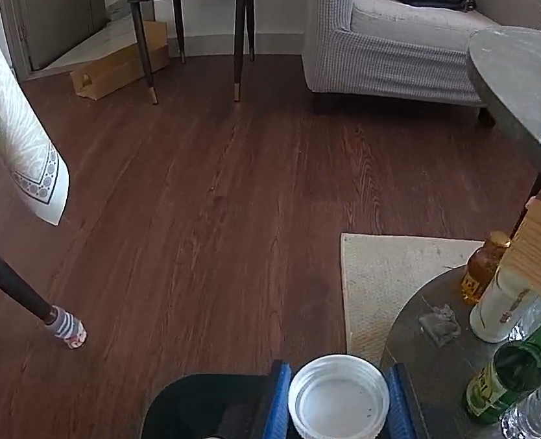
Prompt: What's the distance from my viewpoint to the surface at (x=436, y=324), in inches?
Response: 19.8

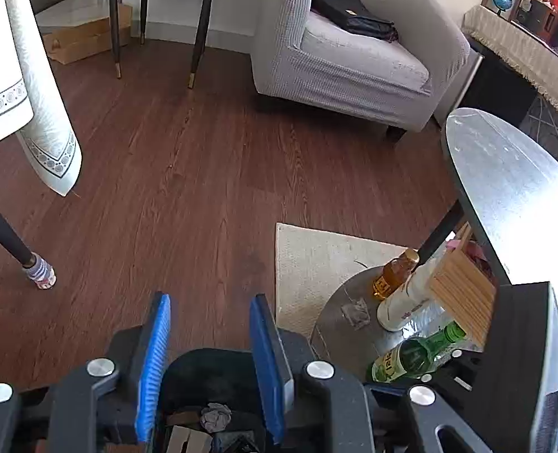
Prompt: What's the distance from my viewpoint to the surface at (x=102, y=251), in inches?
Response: 27.2

